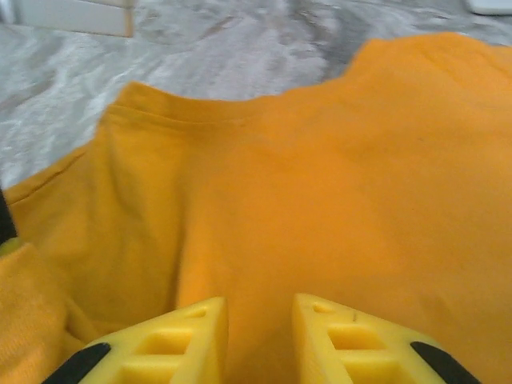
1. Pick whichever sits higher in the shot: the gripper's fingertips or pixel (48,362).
the gripper's fingertips
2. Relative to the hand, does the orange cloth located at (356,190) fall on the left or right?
right
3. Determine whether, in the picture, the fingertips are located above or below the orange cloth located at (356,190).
below
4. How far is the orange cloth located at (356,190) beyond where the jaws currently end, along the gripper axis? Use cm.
8.8 centimeters
